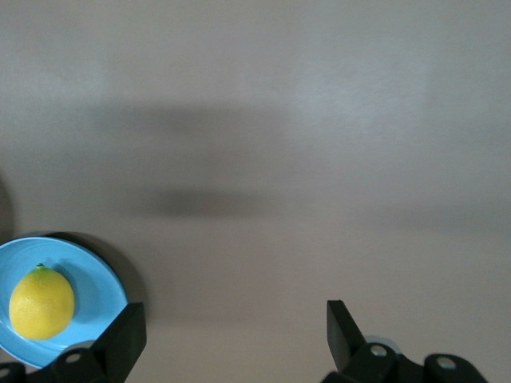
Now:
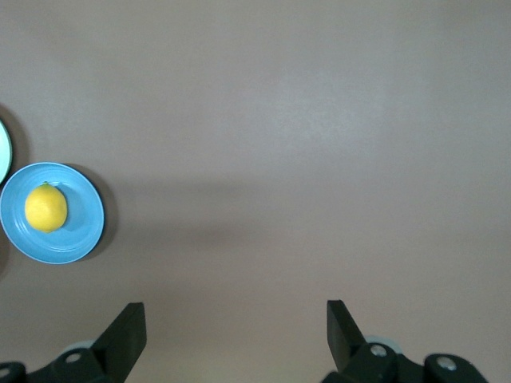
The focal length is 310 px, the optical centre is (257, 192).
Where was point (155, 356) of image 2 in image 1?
out of view
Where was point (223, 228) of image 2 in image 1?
[302, 329]
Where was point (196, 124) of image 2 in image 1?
[272, 183]
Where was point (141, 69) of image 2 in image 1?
[186, 92]
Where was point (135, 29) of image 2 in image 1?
[176, 24]
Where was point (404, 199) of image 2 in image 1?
out of view
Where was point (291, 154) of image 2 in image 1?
[417, 233]
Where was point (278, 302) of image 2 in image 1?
out of view
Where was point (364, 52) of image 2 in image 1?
out of view
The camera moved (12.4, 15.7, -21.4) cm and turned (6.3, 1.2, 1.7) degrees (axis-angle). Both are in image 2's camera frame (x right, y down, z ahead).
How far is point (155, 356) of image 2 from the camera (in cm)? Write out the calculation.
Same point in image 1: out of view, so can't triangulate
Estimated depth ≈ 65.2 cm
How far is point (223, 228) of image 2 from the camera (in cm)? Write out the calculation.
Same point in image 1: (302, 329)
Lens distortion: small
With the camera's turn undone = (302, 329) rotated by (-6.3, -1.2, -1.7) degrees = (303, 370)
Parallax in y = 370 - 228 = 142 px
Pixels from centre = 370 - 192 = 178 px
Depth = (focal length * move down - pixels from centre * move ahead) / parallax = (310 * 15.7 - 178 * (-21.4)) / 142 = (4867 - (-3809.2)) / 142 = 8676.2 / 142 = 61.1 cm
